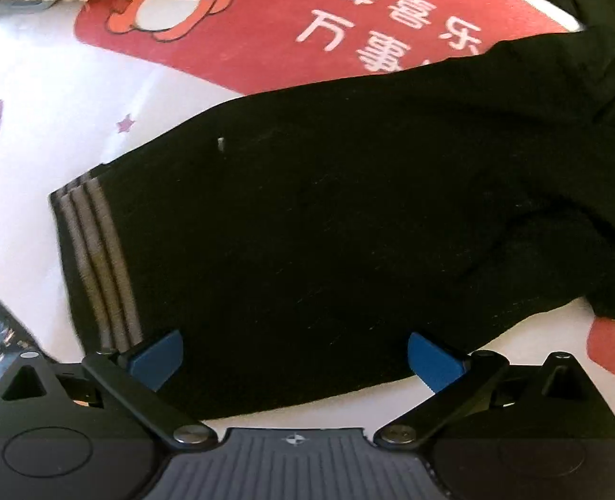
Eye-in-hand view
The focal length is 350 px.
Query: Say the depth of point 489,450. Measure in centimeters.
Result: 5.2 centimeters from the camera.
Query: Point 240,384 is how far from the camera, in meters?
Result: Roughly 0.147 meters.
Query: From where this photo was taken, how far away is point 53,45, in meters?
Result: It's roughly 0.175 meters from the lens.
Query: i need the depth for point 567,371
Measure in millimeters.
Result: Roughly 75 millimeters.
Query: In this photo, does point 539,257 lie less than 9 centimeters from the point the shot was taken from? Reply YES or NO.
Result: NO
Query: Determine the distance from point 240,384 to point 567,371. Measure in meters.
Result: The distance is about 0.127 meters.
